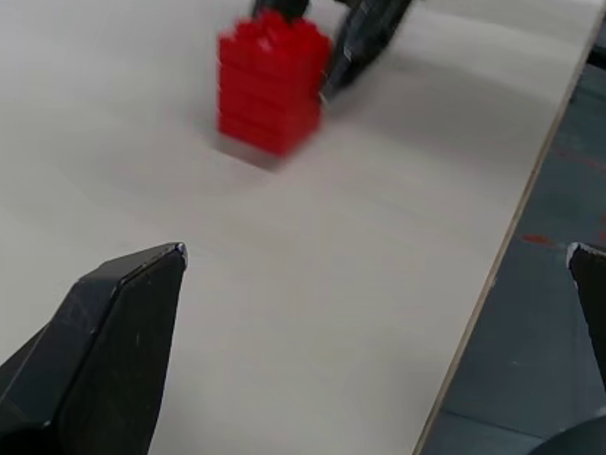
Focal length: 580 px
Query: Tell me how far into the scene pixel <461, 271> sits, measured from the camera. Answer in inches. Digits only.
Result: 7.6
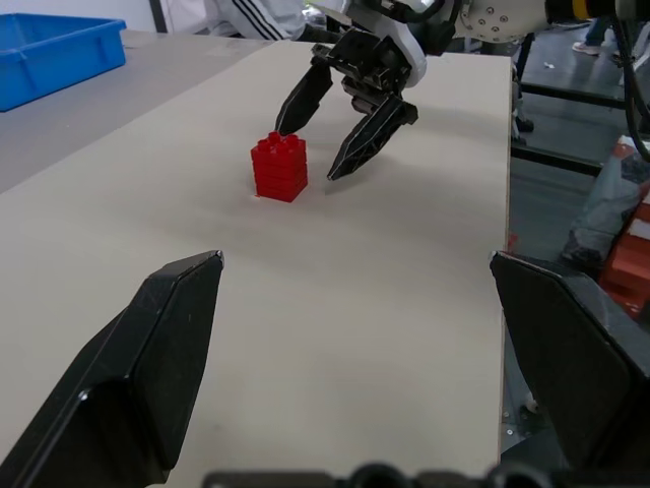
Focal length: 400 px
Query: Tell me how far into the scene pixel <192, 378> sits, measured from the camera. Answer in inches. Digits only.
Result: 3.1
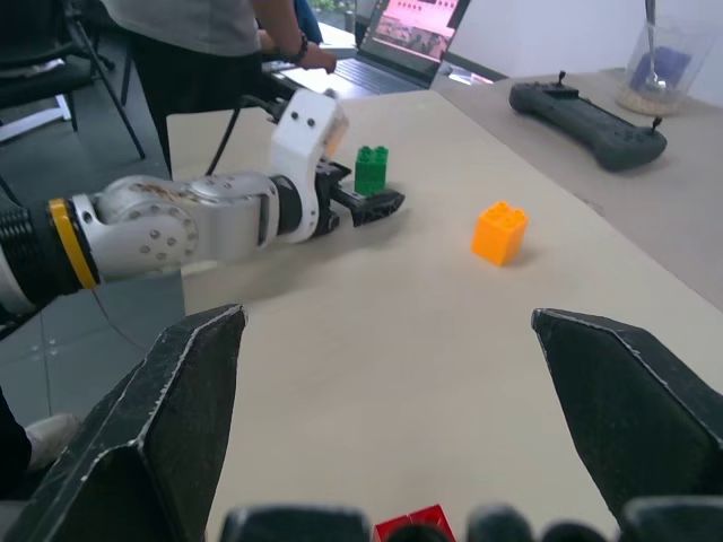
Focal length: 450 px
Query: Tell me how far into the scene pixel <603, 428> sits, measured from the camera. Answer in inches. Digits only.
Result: 3.1
